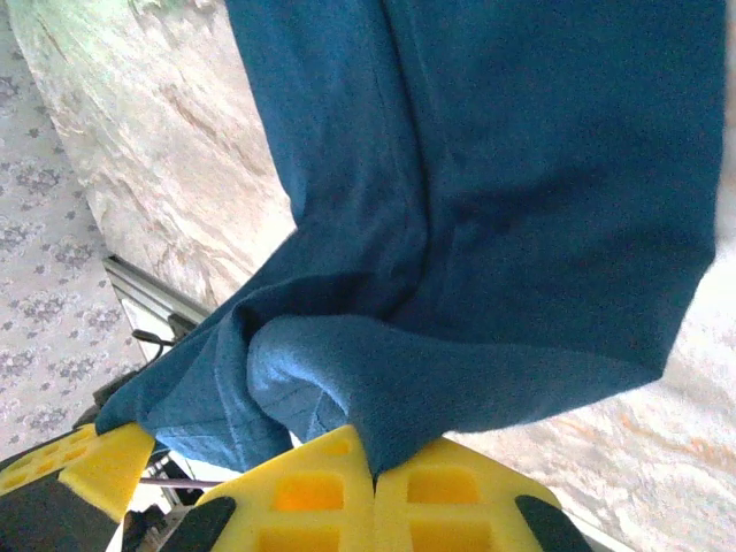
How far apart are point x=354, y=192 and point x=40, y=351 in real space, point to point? 648 mm
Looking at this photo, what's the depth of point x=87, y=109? 452 mm
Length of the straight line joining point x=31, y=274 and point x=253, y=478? 713 mm
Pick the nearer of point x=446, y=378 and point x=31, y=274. point x=446, y=378
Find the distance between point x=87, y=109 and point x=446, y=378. 505 mm
